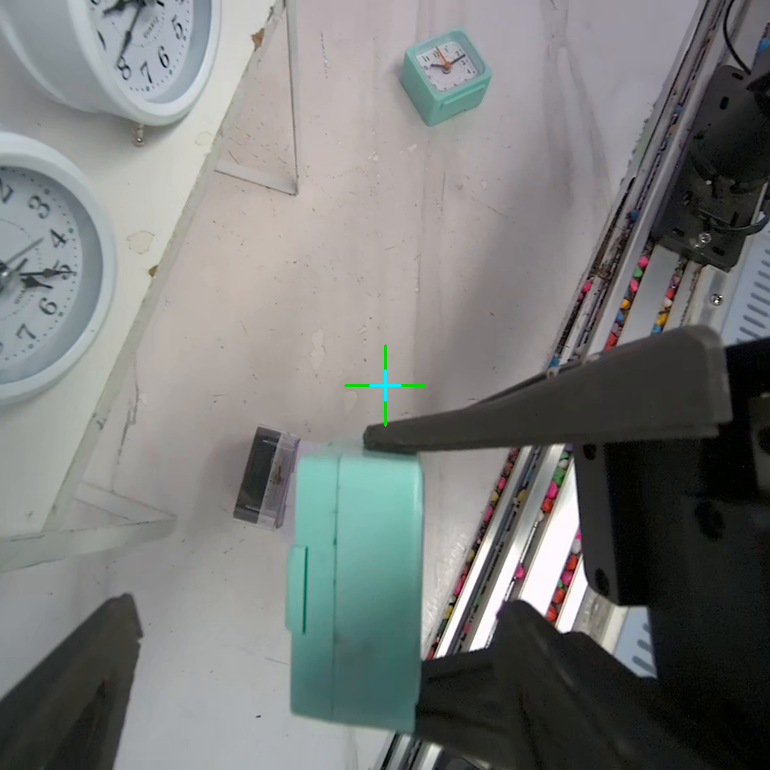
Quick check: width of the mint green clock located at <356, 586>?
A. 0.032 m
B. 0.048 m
A
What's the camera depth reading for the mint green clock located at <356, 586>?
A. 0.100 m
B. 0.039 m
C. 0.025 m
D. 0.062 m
A
